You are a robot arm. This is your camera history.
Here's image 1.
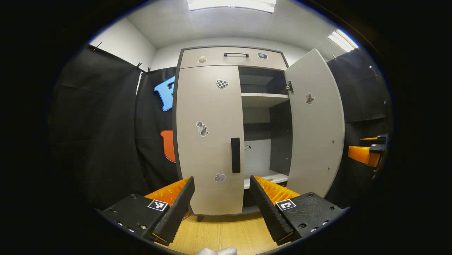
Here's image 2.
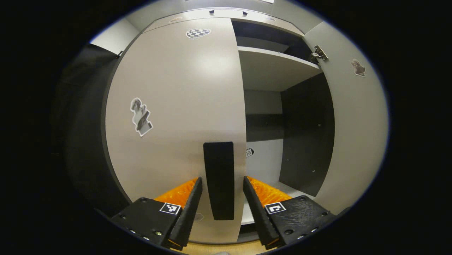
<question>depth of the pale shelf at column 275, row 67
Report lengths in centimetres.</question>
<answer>The camera is 22.8 centimeters from the pale shelf at column 275, row 67.</answer>
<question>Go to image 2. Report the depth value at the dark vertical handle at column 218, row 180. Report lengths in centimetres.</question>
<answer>14.8 centimeters from the camera.</answer>
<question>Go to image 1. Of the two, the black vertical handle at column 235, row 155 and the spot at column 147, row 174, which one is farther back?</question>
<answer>The spot at column 147, row 174 is the farther one.</answer>
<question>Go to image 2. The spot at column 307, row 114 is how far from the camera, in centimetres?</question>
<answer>27.8 centimeters from the camera.</answer>
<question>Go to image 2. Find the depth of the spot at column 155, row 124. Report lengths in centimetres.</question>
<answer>It's about 14.1 centimeters away.</answer>
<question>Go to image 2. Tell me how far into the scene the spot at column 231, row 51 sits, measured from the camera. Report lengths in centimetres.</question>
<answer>Roughly 15.0 centimeters from the viewpoint.</answer>
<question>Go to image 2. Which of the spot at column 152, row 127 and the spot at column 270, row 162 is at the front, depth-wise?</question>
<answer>The spot at column 152, row 127 is in front.</answer>
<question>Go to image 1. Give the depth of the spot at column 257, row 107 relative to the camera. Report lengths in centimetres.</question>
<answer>I'd estimate 66.2 centimeters.</answer>
